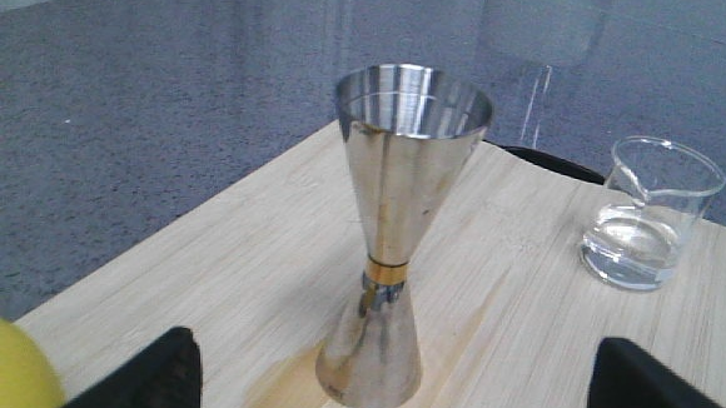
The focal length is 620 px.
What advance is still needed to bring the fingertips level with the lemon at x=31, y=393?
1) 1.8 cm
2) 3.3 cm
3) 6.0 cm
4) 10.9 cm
2
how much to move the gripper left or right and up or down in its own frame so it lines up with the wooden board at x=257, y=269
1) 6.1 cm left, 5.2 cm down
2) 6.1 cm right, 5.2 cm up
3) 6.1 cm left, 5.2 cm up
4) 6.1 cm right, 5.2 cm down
1
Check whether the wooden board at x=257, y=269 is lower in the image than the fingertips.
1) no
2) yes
1
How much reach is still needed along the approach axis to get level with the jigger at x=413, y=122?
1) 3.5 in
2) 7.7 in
1
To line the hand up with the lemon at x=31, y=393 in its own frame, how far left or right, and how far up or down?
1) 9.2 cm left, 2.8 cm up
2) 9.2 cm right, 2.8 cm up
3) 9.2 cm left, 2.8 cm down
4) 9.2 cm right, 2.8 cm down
3
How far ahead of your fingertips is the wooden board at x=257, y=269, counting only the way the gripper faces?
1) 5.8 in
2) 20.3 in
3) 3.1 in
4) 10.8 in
1
